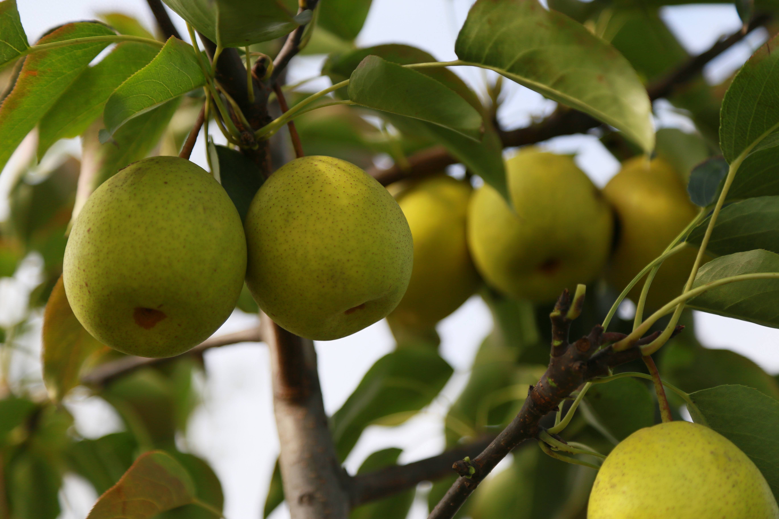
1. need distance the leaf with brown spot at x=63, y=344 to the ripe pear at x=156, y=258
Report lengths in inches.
Around 6.4 inches.
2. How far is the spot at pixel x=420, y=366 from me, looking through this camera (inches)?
Around 22.1 inches.
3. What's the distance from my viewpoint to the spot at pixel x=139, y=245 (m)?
Around 0.314 metres.
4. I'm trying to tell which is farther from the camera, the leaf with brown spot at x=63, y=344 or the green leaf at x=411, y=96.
The leaf with brown spot.
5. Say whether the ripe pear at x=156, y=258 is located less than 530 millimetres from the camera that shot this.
Yes.
